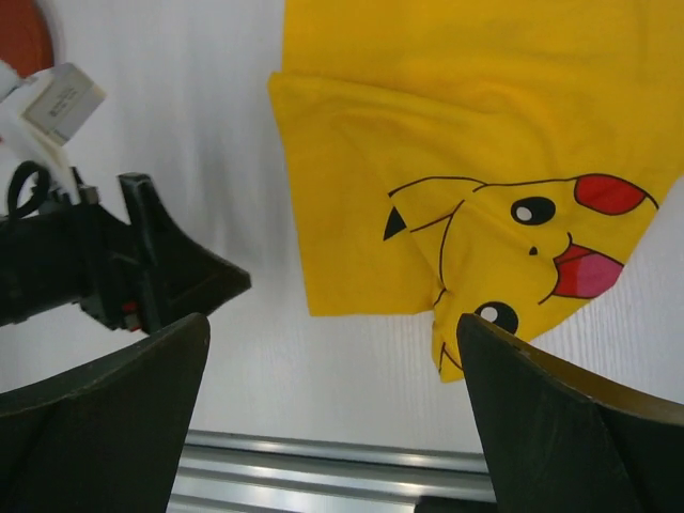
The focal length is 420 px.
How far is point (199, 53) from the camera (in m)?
0.366
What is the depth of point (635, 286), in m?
0.278
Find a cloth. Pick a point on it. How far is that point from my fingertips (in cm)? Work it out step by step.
Where the fingertips would meet: pixel (331, 317), depth ≈ 14.9 cm
Cloth: pixel (483, 150), depth ≈ 29.9 cm
Forward = object depth - fingertip depth = 29.9 - 14.9 = 15.0 cm
Right of the fingertips ≈ 10.5 cm
Down from the fingertips ≈ -9.9 cm
Straight-line distance = √(forward² + right² + down²) = √(15.0² + 10.5² + (-9.9)²) = 20.8 cm
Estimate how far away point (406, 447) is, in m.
0.341
